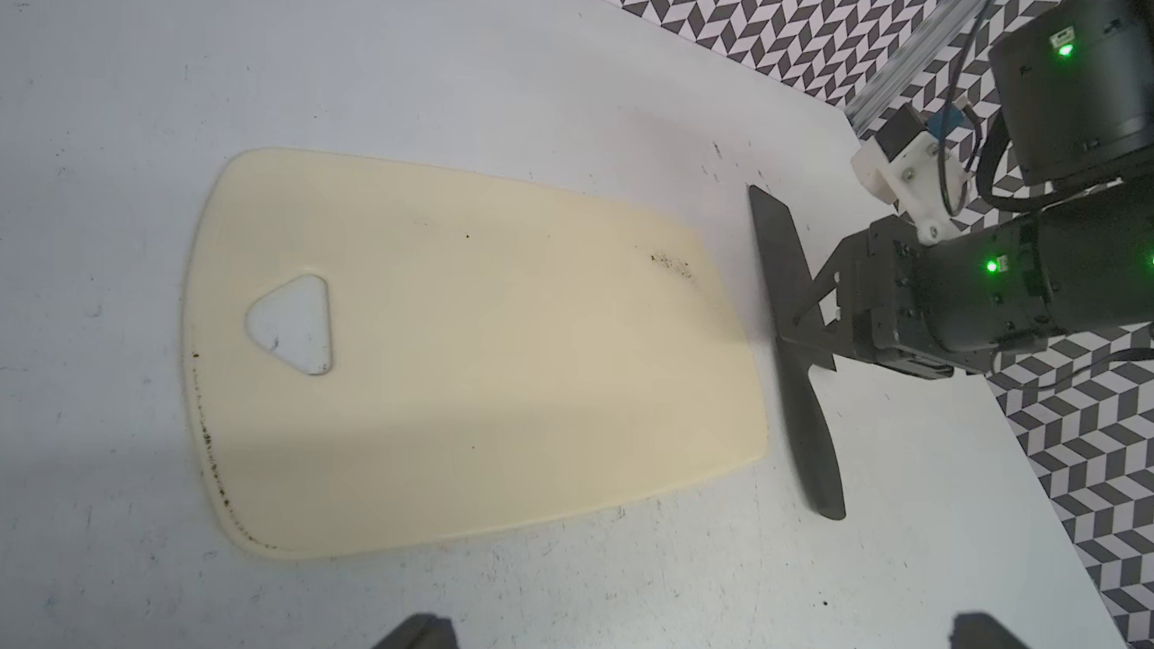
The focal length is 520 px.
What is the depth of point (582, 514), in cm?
26.6
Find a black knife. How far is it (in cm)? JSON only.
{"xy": [816, 453], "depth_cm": 38.0}
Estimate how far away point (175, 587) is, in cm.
17.4
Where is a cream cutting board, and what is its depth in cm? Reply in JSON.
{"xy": [462, 346], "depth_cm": 27.2}
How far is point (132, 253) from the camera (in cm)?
21.3
